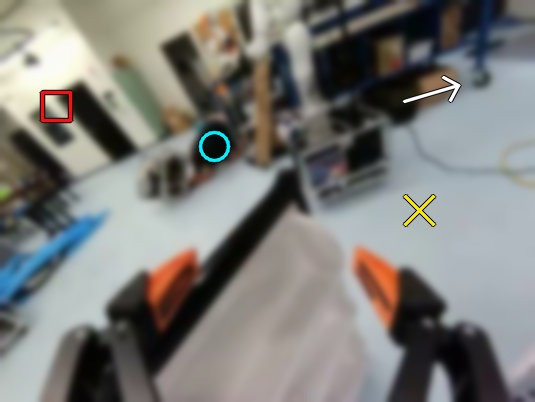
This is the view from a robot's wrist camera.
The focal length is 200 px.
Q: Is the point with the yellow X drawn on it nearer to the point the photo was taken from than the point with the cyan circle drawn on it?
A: yes
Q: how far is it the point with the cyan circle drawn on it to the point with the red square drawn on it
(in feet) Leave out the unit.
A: 19.9
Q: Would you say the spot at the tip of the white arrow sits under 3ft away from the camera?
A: no
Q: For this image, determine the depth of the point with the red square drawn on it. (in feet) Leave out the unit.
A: 16.6
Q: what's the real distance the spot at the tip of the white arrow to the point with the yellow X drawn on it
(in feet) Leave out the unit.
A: 6.1
